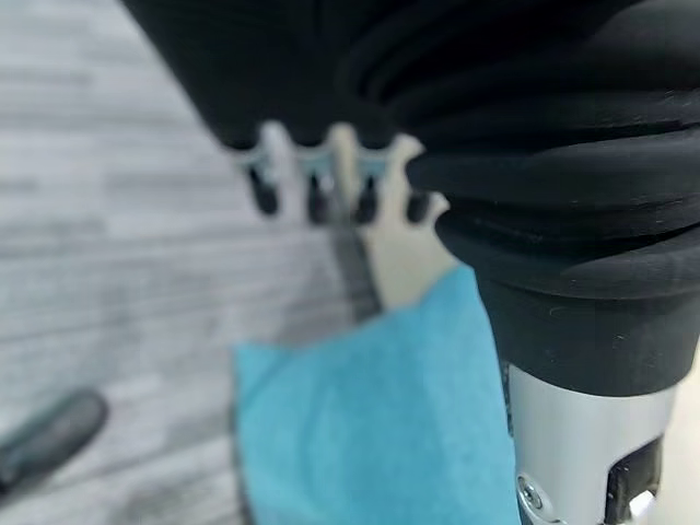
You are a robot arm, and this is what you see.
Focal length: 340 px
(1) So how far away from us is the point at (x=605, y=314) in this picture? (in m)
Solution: 0.072
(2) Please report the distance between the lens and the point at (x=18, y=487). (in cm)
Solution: 37.4
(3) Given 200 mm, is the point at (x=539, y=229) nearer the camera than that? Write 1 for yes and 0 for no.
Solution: 1
